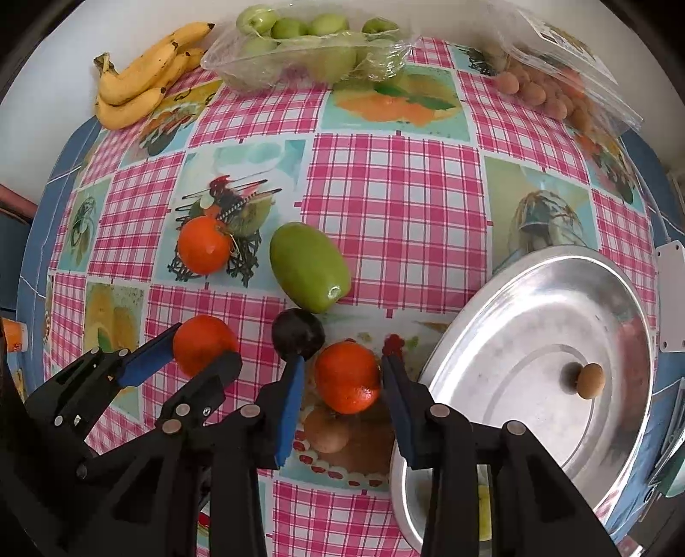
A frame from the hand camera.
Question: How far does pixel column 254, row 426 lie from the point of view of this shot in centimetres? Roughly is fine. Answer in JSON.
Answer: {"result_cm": 7}

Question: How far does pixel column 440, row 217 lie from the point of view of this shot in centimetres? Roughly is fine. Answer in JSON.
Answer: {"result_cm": 16}

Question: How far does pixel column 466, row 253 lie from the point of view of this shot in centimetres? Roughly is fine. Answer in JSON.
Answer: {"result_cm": 15}

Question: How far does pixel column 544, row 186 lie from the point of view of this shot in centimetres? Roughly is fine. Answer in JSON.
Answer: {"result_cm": 15}

